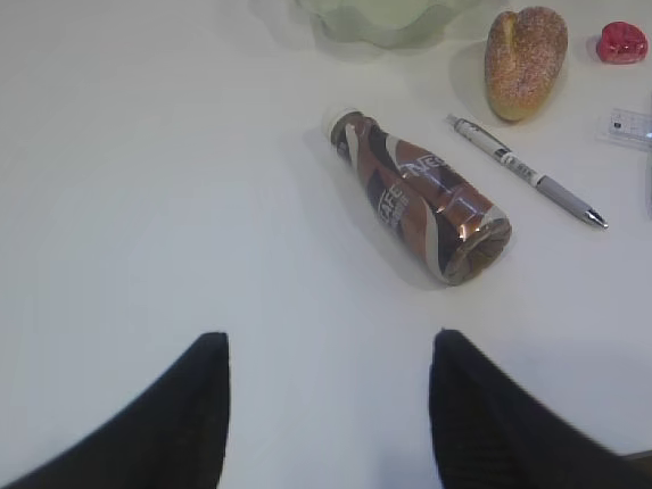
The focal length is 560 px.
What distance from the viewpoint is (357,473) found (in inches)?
12.23

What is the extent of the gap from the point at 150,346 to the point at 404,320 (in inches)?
6.40

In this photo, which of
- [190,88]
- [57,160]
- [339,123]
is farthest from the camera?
[190,88]

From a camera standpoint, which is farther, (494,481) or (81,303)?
(81,303)

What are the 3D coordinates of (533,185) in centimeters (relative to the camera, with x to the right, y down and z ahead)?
(15.3, -4.4, 41.6)

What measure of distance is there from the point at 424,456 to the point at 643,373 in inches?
5.46

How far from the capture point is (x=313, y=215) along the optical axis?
1.351 ft

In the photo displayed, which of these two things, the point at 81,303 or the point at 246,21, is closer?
the point at 81,303

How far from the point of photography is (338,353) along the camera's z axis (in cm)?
35.0

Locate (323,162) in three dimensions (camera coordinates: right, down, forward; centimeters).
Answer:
(-0.2, -6.6, 44.2)

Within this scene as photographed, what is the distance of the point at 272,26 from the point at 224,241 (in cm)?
26.1

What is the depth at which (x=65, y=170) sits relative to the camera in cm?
44.9

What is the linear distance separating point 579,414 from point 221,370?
27.8 cm

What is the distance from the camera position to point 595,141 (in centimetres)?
44.1

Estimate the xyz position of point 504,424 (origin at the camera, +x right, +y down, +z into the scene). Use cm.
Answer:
(2.6, 2.6, 8.3)

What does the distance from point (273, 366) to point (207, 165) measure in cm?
18.1

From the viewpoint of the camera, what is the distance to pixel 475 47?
1.698 feet

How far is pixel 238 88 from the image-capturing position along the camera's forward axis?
0.498 meters

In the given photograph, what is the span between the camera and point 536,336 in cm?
35.1

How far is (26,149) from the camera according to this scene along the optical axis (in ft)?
1.525

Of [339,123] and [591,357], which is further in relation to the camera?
[339,123]

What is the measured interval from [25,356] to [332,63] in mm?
346

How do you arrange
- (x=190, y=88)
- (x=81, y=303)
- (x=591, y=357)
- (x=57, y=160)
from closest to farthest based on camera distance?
(x=591, y=357), (x=81, y=303), (x=57, y=160), (x=190, y=88)
